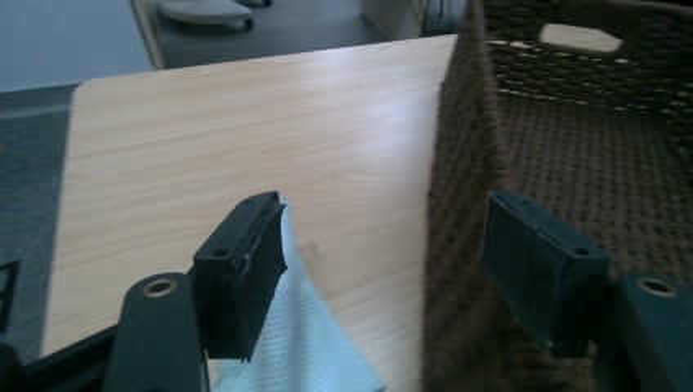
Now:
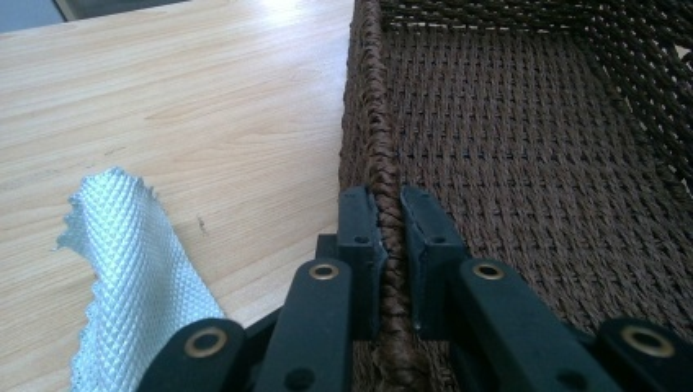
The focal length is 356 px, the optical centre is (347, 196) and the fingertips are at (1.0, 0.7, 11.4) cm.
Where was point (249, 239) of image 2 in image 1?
[355, 265]
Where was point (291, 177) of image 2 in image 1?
[388, 214]
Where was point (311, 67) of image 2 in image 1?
[397, 120]
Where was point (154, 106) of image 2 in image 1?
[268, 142]
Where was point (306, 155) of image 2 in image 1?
[400, 197]
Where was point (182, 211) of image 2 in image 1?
[296, 235]
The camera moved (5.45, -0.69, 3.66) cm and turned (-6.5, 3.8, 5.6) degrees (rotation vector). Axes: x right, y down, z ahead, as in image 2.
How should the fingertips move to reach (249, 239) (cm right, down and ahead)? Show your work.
Same point in image 1: (355, 265)
Lens distortion: small
Without the rotation = (355, 265) rotated by (6.5, -3.8, -5.6) degrees = (336, 224)
Disparity in x = 336 - 249 = 87 px
Pixels from centre = 336 - 347 = -11 px
Depth = (focal length * move right - pixels from centre * move ahead) / disparity = (356 * 5.45 - (-11) * 3.66) / 87 = (1940.2 - (-40.26)) / 87 = 1980.46 / 87 = 22.8 cm
Right of the camera = (x - centre x) * depth / focal length = (249 - 347) * 22.8 / 356 = -6.3 cm
Down from the camera = (y - centre y) * depth / focal length = (239 - 196) * 22.8 / 356 = 2.8 cm
From the fingertips = (right, down, depth) - fingertips = (-6.3, 2.8, 22.8) - (1.0, 0.7, 11.4) = (-7.3, 2.1, 11.4) cm
Between the fingers? no
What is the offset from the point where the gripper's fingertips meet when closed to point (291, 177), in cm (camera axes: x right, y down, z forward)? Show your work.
Same point in image 1: (388, 214)
Lens distortion: small
Without the rotation = (388, 214) rotated by (6.5, -3.8, -5.6) degrees = (364, 171)
Disparity in x = 364 - 291 = 73 px
Pixels from centre = 364 - 347 = 17 px
Depth = (focal length * move right - pixels from centre * move ahead) / disparity = (356 * 5.45 - 17 * 3.66) / 73 = (1940.2 - 62.22) / 73 = 1877.98 / 73 = 25.7 cm
Right of the camera = (x - centre x) * depth / focal length = (291 - 347) * 25.7 / 356 = -4.0 cm
Down from the camera = (y - centre y) * depth / focal length = (177 - 196) * 25.7 / 356 = -1.4 cm
From the fingertips = (right, down, depth) - fingertips = (-4.0, -1.4, 25.7) - (1.0, 0.7, 11.4) = (-5.0, -2.1, 14.3) cm
Between the fingers? no
